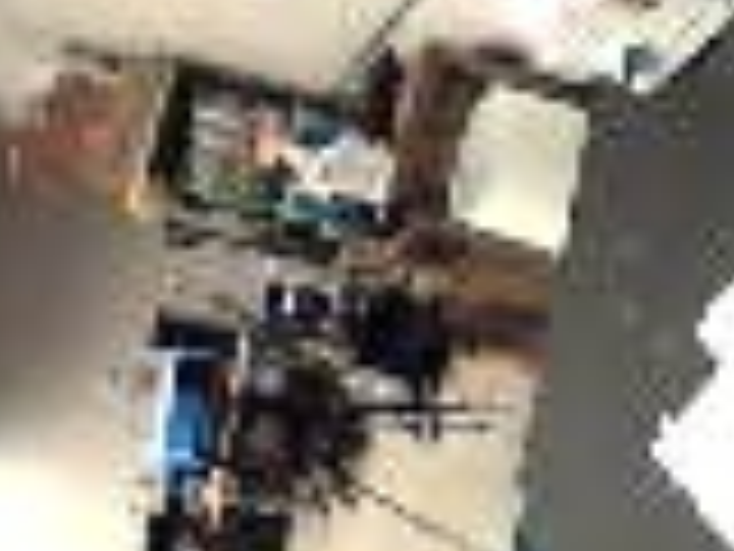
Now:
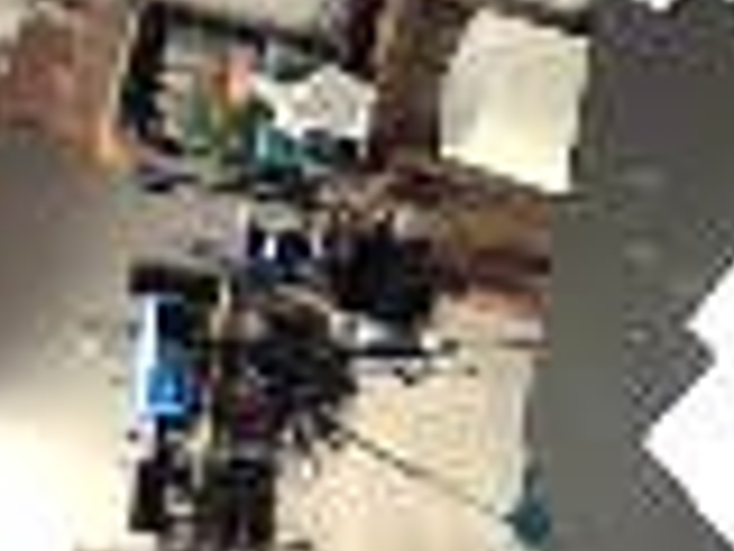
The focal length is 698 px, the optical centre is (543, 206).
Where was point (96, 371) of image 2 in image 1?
[115, 419]
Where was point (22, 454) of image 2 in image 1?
[38, 501]
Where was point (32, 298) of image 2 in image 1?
[56, 348]
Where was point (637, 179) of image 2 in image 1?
[625, 249]
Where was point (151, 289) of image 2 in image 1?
[174, 342]
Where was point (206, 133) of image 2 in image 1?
[233, 190]
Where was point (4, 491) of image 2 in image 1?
[18, 538]
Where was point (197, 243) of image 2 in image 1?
[219, 297]
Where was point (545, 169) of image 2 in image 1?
[550, 233]
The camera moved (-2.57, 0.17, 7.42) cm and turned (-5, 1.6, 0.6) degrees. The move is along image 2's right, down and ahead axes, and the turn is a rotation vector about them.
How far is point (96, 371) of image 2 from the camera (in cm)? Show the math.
Match in image 1: (115, 419)
Lens distortion: too large to triangulate
Depth ≈ 491.4 cm
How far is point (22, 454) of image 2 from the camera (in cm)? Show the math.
Match in image 1: (38, 501)
Lens distortion: too large to triangulate
Depth ≈ 461.1 cm
